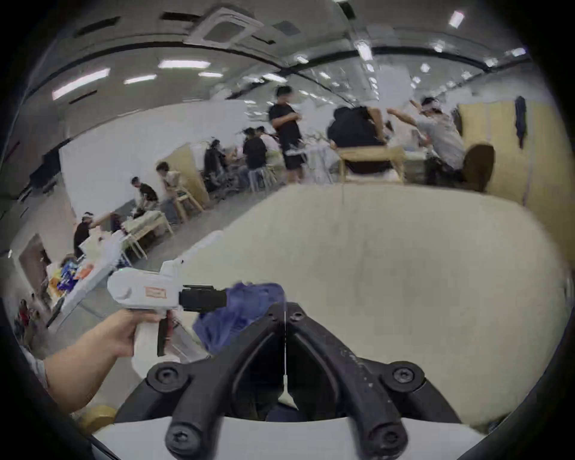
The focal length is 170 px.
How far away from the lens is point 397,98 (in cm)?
382.1

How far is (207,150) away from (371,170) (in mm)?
3075

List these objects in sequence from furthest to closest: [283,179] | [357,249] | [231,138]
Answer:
[231,138] → [283,179] → [357,249]

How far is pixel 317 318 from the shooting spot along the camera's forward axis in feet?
1.184

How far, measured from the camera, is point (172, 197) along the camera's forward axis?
2661 mm

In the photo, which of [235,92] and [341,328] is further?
[235,92]

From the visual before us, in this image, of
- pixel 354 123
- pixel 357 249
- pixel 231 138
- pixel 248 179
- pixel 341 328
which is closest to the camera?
pixel 341 328

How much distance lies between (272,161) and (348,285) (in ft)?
10.588

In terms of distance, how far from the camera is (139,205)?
8.973ft

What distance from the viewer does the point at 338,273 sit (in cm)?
46.4

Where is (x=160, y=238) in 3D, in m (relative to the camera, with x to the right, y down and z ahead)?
(-2.295, 0.151, 2.508)

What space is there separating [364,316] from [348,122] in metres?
1.348

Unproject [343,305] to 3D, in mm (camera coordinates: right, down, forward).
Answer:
(135, 181, 372)

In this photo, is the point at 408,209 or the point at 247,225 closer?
the point at 408,209

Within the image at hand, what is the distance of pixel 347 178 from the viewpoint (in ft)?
4.458

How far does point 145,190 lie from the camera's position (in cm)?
284.0

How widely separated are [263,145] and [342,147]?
2.074 m

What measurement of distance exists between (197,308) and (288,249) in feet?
1.235

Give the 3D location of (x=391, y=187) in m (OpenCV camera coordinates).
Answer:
(0.645, -0.270, 0.909)

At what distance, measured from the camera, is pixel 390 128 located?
13.682 ft

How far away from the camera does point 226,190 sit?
3712 millimetres

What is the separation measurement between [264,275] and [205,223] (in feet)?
7.790
